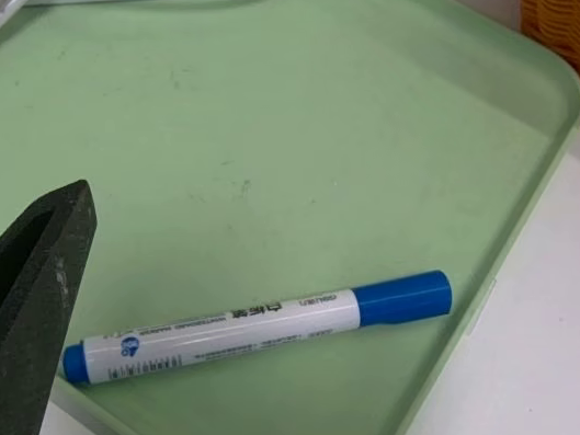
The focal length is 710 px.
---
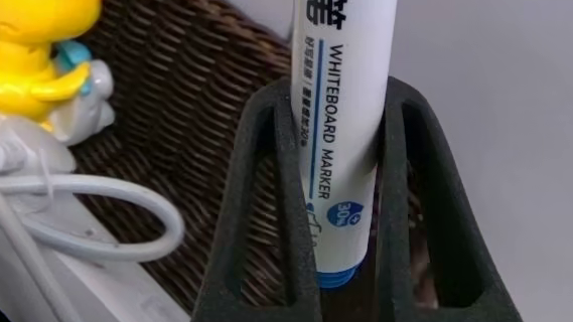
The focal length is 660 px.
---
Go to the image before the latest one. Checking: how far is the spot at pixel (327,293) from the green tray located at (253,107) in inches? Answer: Approx. 4.2 in.
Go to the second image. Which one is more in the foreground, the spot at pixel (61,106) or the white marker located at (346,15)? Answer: The white marker located at (346,15).
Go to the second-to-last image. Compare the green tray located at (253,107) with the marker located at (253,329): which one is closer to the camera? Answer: The marker.
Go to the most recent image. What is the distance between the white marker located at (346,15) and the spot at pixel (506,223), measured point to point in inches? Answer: Approx. 8.2 in.
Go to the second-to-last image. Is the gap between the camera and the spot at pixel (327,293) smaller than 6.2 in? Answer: No.
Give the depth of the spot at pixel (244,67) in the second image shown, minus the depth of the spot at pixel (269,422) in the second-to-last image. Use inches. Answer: 1.9 in.
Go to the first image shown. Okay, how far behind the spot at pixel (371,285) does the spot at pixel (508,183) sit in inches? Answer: Approx. 2.0 in.
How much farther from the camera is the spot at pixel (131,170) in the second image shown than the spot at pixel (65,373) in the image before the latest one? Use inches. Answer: 3.8 in.
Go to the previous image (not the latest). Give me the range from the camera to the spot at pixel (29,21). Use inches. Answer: Approx. 13.7 in.
